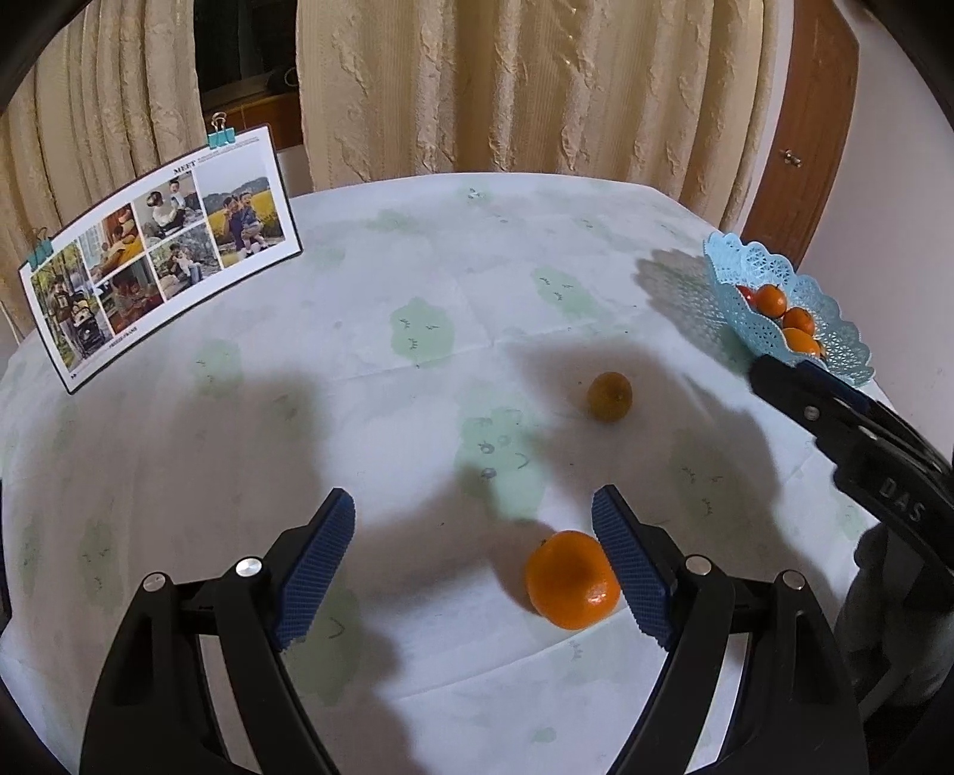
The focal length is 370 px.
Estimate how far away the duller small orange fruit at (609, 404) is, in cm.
20.6
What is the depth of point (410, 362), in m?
0.228
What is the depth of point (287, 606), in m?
0.062
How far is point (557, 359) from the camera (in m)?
0.235
